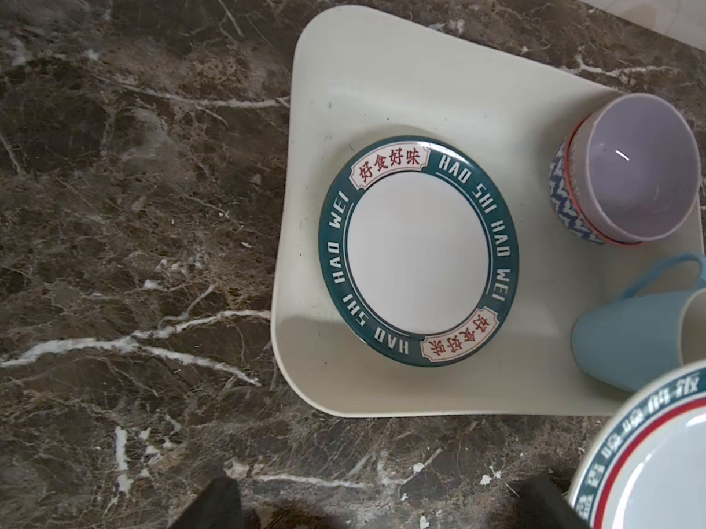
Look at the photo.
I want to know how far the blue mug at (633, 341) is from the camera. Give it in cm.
Looks like 29.0 cm.
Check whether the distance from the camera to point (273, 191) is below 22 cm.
no
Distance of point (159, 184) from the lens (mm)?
Somewhere near 295 mm.
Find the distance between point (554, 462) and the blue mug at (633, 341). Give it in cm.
~12.6 cm
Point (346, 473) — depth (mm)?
Point (346, 473) sits about 290 mm away.
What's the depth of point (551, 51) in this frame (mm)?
Maybe 422 mm.
